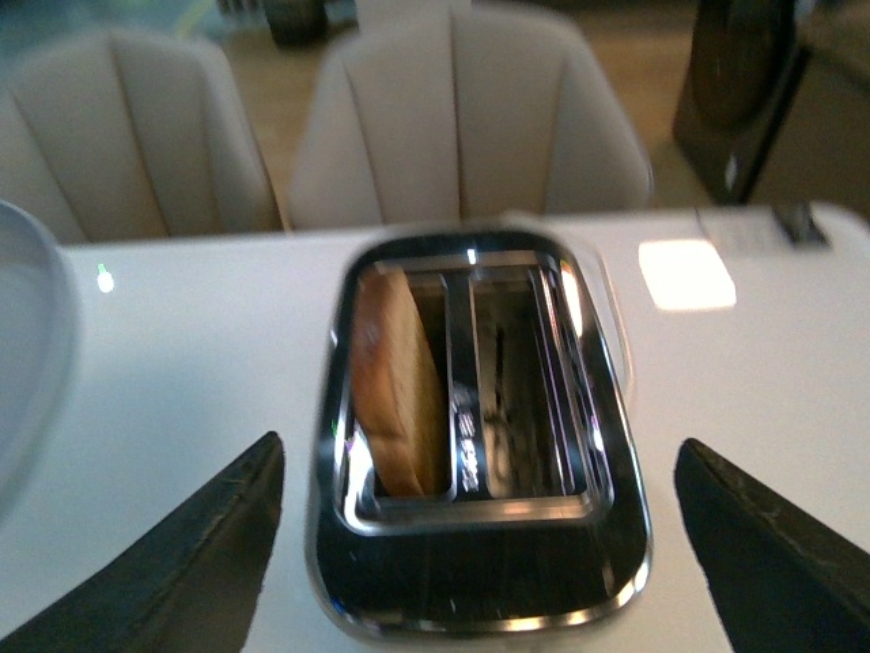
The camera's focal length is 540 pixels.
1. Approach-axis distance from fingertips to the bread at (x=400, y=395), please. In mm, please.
About 116 millimetres.
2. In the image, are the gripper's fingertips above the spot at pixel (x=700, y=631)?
Yes.
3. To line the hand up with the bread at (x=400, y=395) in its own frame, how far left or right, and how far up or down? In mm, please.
Left by 24 millimetres, down by 73 millimetres.
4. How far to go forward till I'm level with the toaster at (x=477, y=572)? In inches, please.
About 2.4 inches.
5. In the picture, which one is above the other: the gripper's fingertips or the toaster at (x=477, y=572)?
The gripper's fingertips.
